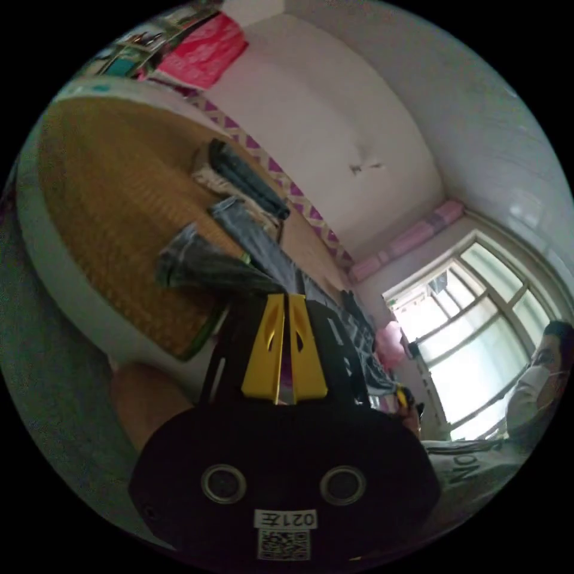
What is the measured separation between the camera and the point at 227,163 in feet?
1.674

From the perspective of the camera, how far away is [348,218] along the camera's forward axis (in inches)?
102.05

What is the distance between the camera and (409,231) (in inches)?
94.83

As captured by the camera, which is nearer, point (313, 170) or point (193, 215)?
point (193, 215)

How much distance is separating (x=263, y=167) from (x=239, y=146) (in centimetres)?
48.7

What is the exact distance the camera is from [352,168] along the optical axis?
2010 millimetres

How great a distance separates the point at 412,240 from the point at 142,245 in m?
3.298

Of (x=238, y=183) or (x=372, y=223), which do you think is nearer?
(x=238, y=183)

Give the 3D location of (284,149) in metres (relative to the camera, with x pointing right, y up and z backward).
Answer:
(-0.082, 1.993, -1.847)

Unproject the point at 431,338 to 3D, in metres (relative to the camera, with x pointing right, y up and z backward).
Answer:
(1.972, -0.642, -1.804)

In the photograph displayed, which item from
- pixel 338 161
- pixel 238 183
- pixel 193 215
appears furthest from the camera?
pixel 338 161

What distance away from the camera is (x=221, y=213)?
1.530ft

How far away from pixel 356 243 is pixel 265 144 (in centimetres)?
222.8

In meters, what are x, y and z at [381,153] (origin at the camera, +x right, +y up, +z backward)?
(1.349, 2.066, -1.772)

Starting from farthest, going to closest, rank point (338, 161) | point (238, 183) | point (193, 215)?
point (338, 161) → point (238, 183) → point (193, 215)

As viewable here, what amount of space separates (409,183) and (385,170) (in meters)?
0.531

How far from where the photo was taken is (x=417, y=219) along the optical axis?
8.088 feet

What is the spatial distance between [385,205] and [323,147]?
54.94 inches

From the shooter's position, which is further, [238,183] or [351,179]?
[351,179]

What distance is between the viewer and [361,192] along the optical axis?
2265 millimetres

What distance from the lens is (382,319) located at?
238.7cm

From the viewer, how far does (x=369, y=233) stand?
108.21 inches

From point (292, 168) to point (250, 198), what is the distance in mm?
1990
